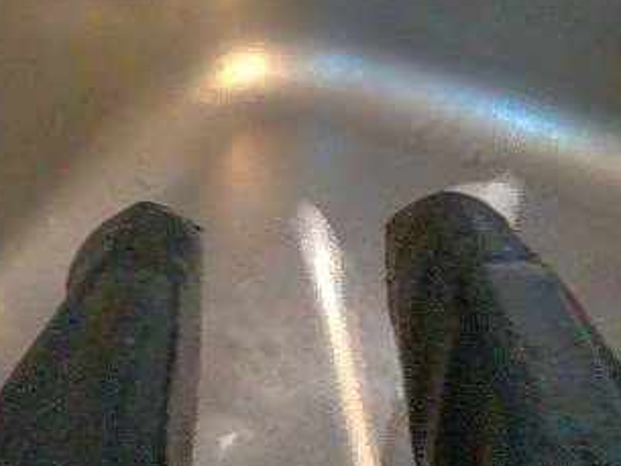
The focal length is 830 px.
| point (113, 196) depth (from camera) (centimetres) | 30 |
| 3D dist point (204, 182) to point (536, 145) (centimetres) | 13 |
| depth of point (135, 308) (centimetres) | 7 |
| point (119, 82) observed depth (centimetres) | 29 |
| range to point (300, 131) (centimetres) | 32 |
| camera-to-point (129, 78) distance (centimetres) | 29 |
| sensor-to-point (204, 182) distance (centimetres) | 31 |
